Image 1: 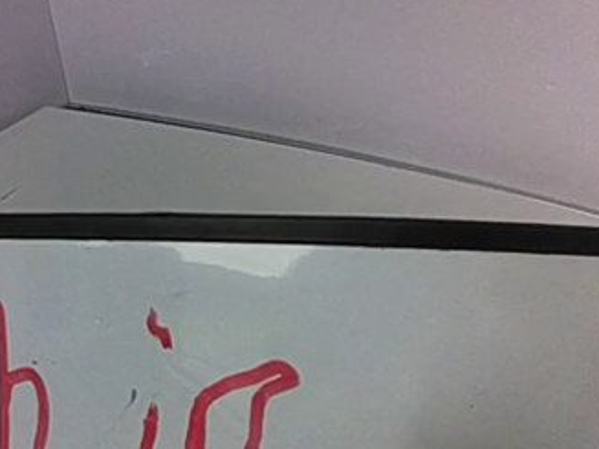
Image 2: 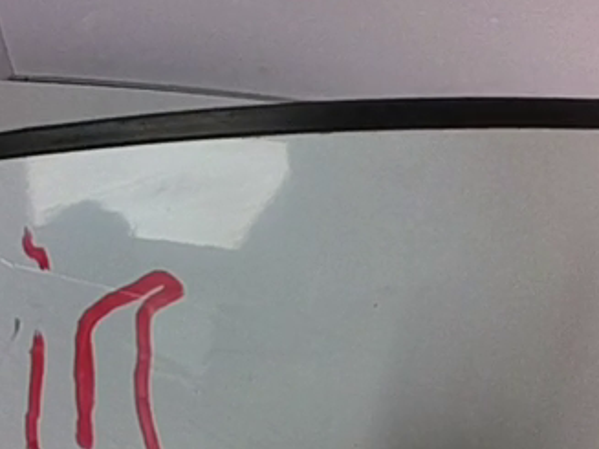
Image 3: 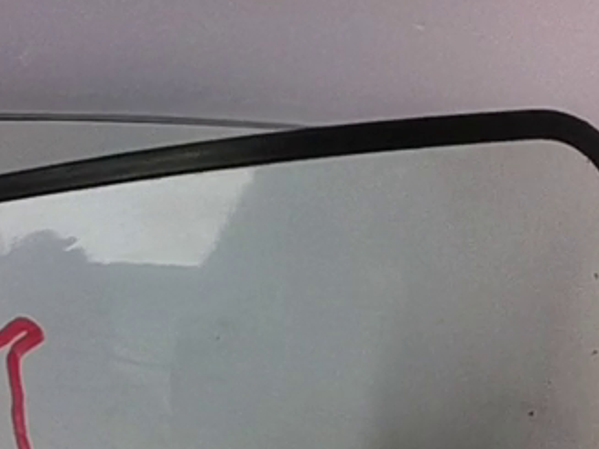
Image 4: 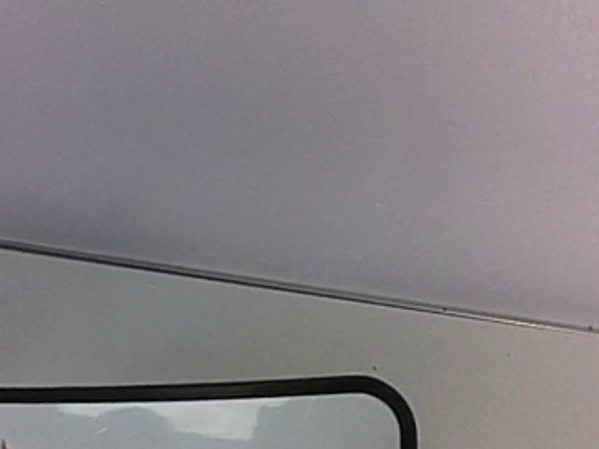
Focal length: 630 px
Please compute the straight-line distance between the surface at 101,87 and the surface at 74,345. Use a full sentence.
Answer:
The segment joining the surface at 101,87 and the surface at 74,345 has a length of 30.0 centimeters.
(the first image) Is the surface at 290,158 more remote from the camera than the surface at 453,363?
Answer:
yes
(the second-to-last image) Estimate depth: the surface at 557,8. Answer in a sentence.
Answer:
The distance from the camera to the surface at 557,8 comes out to 46.1 centimeters.
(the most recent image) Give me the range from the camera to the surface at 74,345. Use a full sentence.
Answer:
The surface at 74,345 lies at roughly 57.7 centimeters from the camera.
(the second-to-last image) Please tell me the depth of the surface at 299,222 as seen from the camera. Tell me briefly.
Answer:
The depth at the surface at 299,222 is 11.1 centimeters.
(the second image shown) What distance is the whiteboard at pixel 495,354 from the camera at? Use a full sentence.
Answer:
Measured from the camera, the whiteboard at pixel 495,354 is 10.8 centimeters away.
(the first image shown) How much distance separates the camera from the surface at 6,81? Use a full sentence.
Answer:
The surface at 6,81 has a depth from the camera of 73.5 centimeters.
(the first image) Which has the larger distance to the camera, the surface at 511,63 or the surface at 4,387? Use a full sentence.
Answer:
Measured from the camera, the farther of the surface at 511,63 and the surface at 4,387 is the surface at 511,63.
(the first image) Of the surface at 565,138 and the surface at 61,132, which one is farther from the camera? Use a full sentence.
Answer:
Of the surface at 61,132 and the surface at 565,138, the one sitting further away is the surface at 61,132.
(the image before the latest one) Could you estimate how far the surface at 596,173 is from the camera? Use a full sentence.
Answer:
The range from the camera to the surface at 596,173 is 11.0 centimeters.
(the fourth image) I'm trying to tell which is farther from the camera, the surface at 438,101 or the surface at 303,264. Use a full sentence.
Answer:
Of the surface at 438,101 and the surface at 303,264, the one with the larger depth is the surface at 303,264.
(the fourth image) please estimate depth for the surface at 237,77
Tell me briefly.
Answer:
The surface at 237,77 is at a depth of 62.8 centimeters.
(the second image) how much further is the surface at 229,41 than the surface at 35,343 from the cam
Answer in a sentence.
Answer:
The depth of the surface at 229,41 minus the depth of the surface at 35,343 comes out to 50.6 centimeters.
